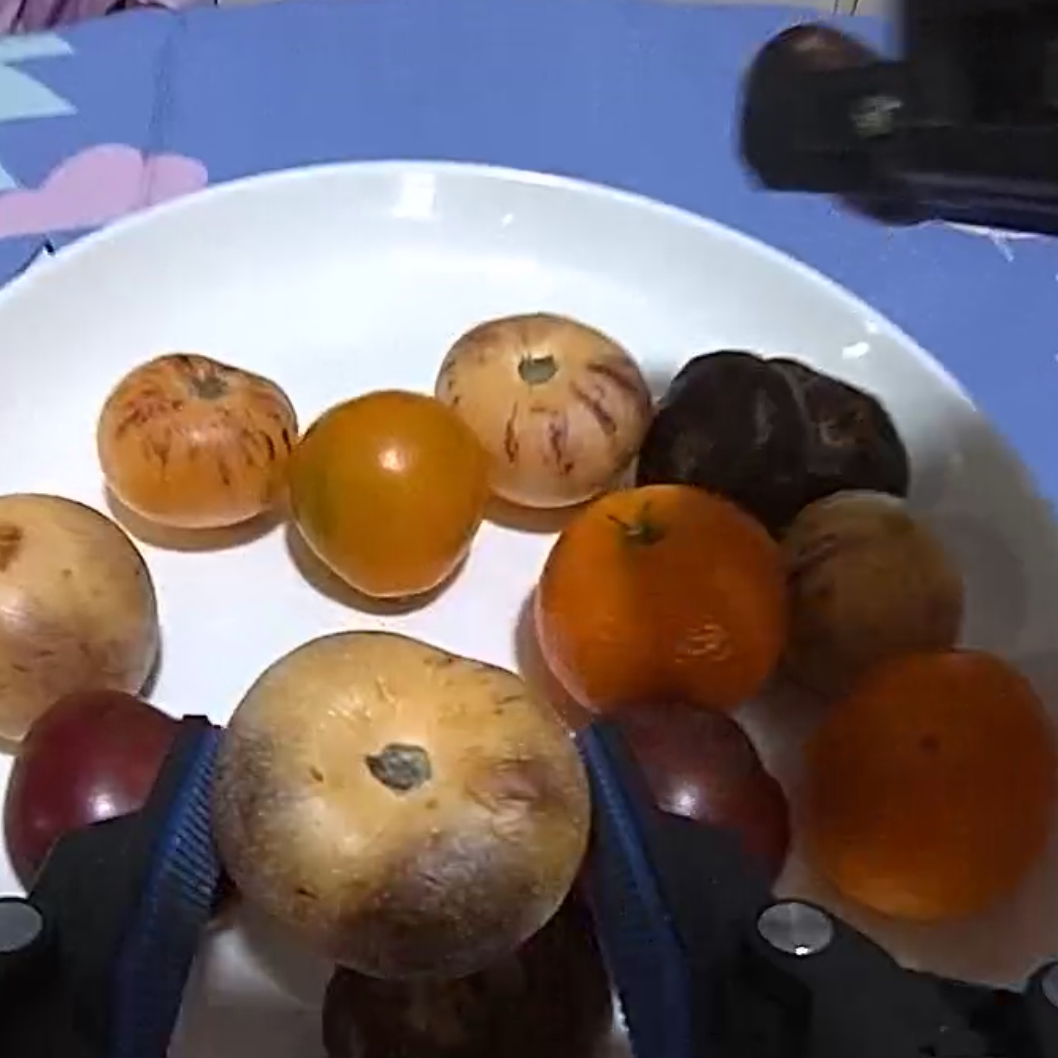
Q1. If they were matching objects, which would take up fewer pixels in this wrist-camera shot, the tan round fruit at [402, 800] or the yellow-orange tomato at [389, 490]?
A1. The yellow-orange tomato.

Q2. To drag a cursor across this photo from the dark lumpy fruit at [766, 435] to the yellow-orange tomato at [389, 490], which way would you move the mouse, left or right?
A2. Left.

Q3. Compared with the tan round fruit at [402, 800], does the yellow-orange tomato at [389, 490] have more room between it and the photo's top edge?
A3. No.

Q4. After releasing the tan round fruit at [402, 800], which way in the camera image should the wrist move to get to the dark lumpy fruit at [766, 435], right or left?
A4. Right.

